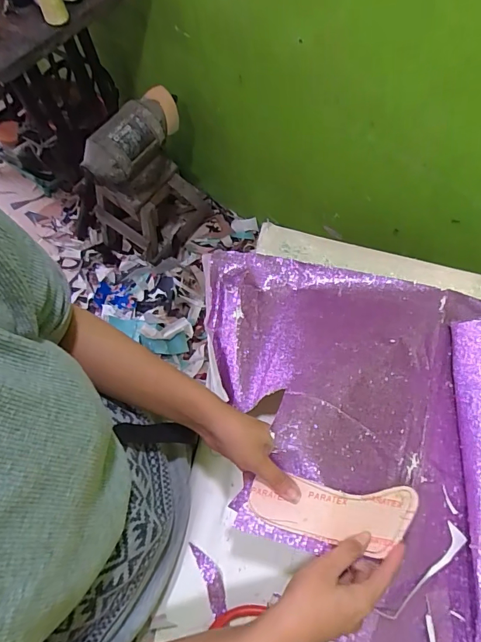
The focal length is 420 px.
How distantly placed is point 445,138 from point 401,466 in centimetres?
69.2

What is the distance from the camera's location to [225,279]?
0.629m

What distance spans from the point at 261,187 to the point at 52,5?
2.255ft

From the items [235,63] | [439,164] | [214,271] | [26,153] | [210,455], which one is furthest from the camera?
[26,153]

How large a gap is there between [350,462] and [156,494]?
205mm

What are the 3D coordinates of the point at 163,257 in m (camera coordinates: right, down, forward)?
(-0.269, -0.222, 1.504)

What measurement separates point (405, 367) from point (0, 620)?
441 mm

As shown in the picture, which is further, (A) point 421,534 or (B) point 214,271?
(B) point 214,271

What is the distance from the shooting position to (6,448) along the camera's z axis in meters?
0.248

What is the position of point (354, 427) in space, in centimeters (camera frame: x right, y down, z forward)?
(12.4, 11.5, 44.6)

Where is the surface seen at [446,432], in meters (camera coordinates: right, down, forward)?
(0.254, 0.138, 0.503)

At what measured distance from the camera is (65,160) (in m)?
1.353

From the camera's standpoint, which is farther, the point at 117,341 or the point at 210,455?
the point at 210,455

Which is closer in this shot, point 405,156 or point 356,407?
point 356,407

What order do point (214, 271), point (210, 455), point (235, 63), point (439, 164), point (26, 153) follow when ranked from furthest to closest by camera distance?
point (26, 153), point (235, 63), point (439, 164), point (214, 271), point (210, 455)

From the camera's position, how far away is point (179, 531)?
1.554ft

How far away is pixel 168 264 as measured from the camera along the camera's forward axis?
1.484m

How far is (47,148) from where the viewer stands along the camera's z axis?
129.7 centimetres

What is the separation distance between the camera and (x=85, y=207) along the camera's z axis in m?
1.614

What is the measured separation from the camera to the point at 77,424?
0.951 ft

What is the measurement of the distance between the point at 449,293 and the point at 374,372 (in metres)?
0.195

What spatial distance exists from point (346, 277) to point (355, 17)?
25.06 inches

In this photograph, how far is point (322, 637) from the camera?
0.335 metres
